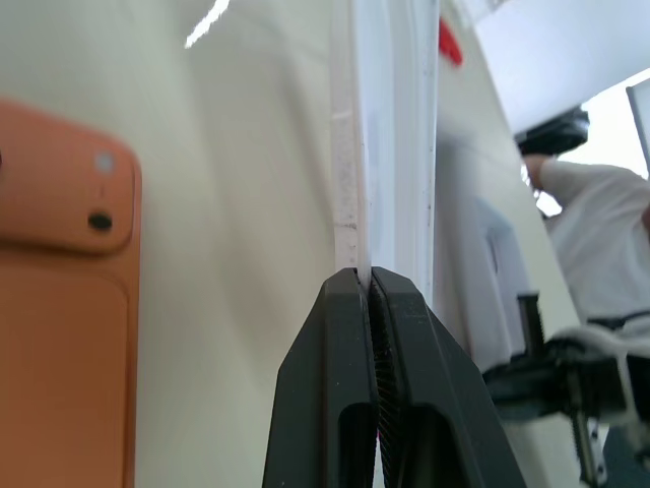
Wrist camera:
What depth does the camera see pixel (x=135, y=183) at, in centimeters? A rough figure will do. around 14 centimeters
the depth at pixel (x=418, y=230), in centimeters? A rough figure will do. around 14 centimeters
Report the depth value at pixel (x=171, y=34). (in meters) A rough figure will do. around 0.19 meters
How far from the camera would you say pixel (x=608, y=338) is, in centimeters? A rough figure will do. around 25 centimeters
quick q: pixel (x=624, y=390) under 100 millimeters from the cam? no
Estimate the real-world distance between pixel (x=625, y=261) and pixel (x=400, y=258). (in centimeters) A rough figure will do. around 92 centimeters
